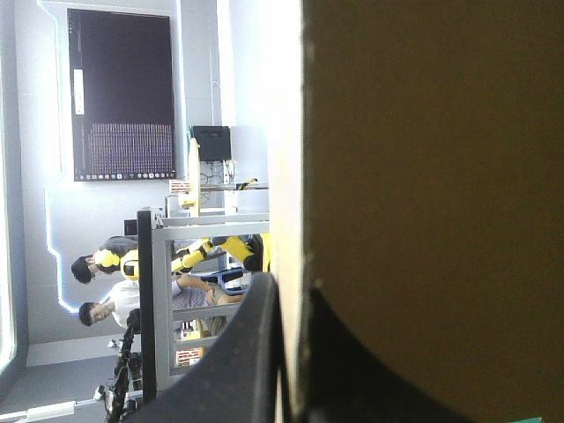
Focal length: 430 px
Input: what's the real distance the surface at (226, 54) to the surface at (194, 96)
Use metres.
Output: Around 0.71 m.
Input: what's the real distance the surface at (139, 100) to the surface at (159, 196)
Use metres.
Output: Around 1.28 m.
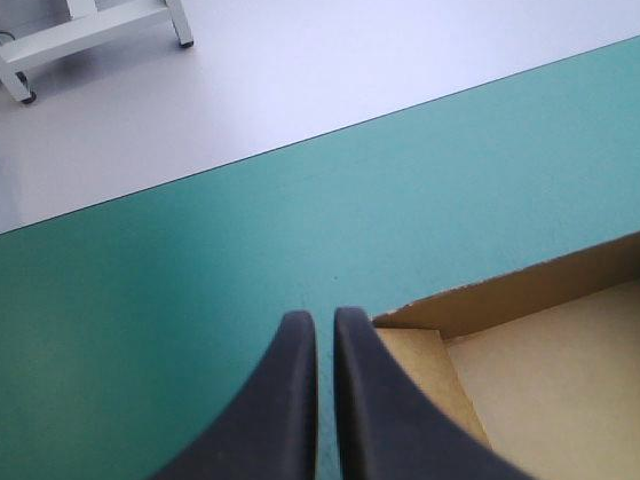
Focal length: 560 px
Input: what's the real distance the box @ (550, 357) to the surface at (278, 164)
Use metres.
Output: Around 0.32 m.
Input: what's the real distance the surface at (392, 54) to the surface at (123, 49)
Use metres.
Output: Around 0.66 m.
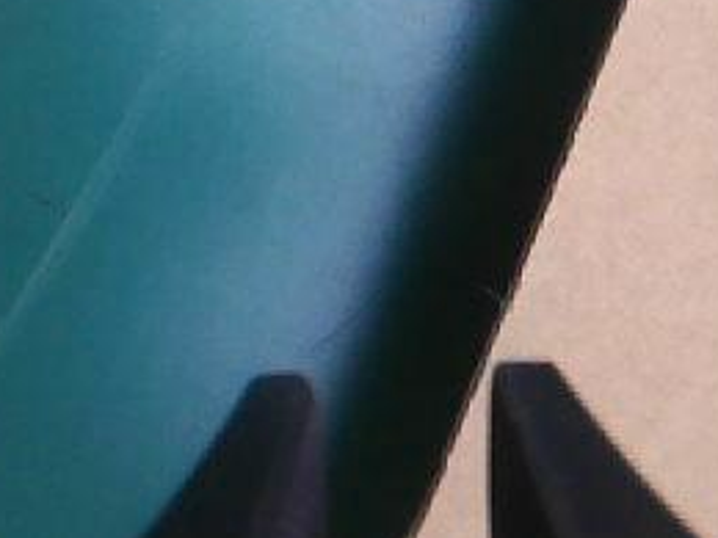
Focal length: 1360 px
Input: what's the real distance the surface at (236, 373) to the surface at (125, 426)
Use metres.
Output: Around 0.02 m.
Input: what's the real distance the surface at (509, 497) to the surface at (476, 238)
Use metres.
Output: Around 0.15 m.
